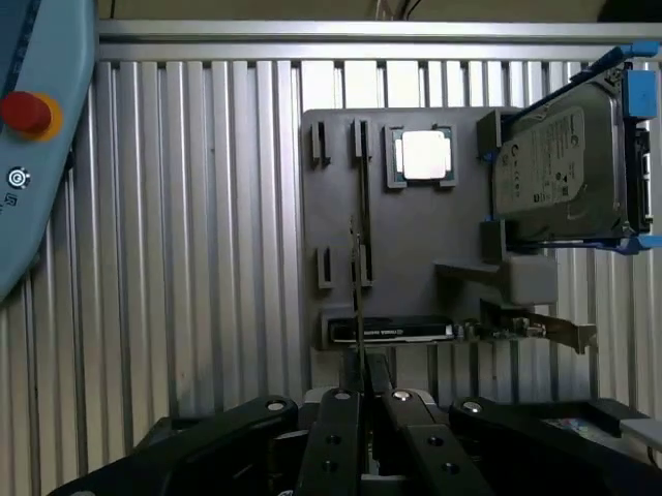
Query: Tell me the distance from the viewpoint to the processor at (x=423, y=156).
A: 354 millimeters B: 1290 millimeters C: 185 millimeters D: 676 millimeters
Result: A: 354 millimeters
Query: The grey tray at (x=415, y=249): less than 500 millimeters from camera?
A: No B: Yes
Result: B: Yes
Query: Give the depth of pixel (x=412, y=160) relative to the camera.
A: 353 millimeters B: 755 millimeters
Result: A: 353 millimeters
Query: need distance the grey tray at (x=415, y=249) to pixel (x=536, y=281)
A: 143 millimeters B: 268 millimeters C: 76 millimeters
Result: A: 143 millimeters
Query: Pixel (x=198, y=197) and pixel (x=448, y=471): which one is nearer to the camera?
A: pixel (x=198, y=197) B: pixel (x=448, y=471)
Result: B: pixel (x=448, y=471)
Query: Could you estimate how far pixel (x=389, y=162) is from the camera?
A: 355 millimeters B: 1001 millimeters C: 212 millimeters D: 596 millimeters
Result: A: 355 millimeters
